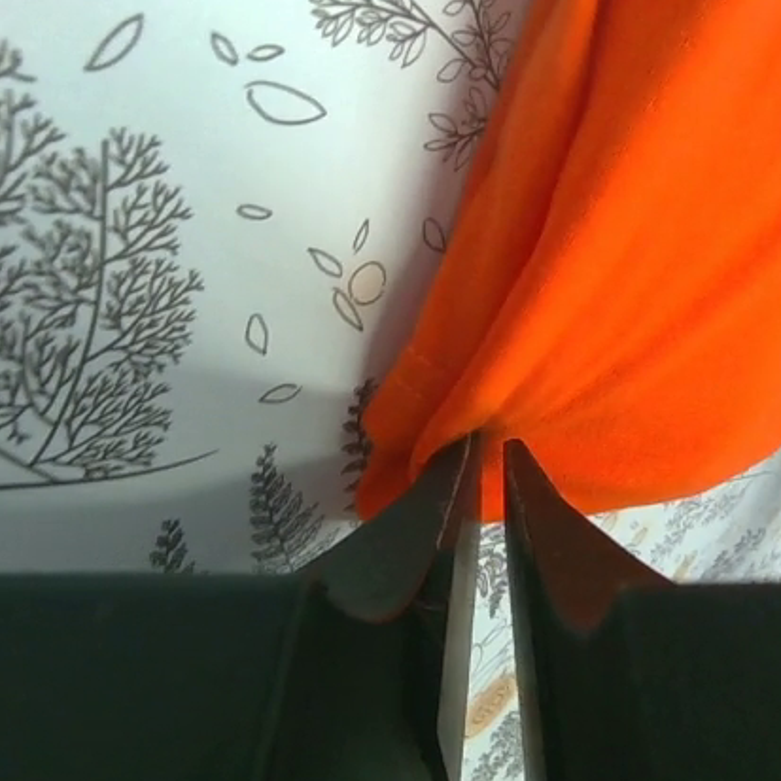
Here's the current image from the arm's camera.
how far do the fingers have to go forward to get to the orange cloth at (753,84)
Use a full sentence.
Measured along the approach axis, the fingertips are short of the orange cloth at (753,84) by 0.05 m.
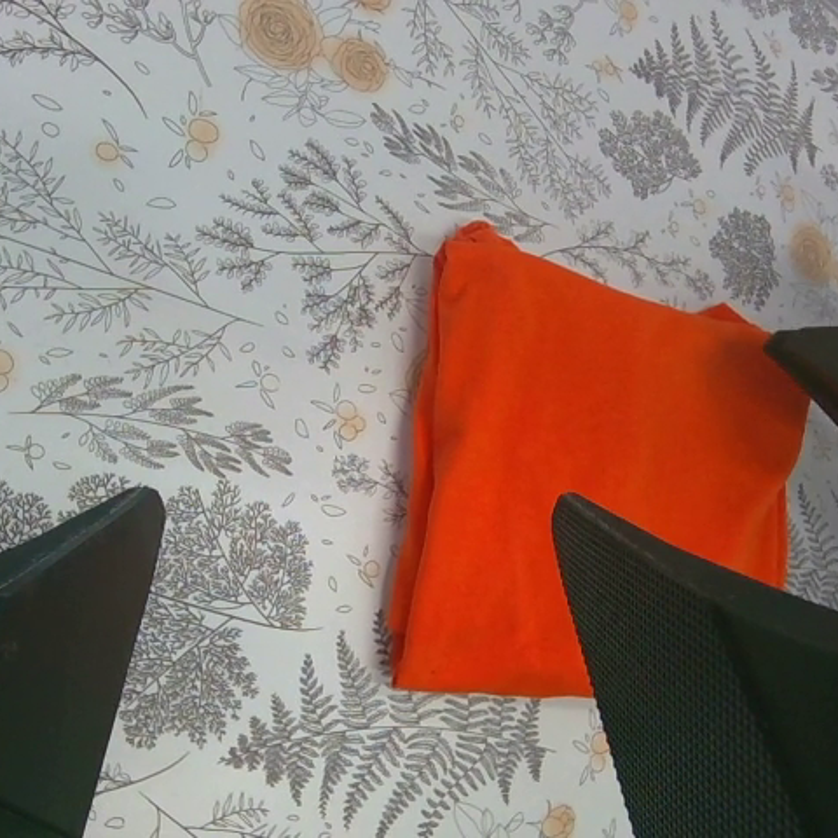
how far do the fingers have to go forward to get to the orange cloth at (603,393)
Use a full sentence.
Measured along the approach axis, the fingertips are short of the orange cloth at (603,393) by 0.14 m.
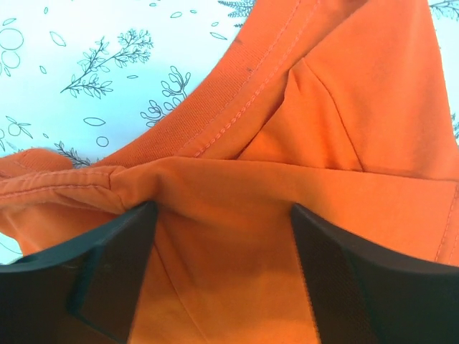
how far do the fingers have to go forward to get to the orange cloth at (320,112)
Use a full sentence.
Measured along the approach axis, the fingertips are short of the orange cloth at (320,112) by 0.03 m.
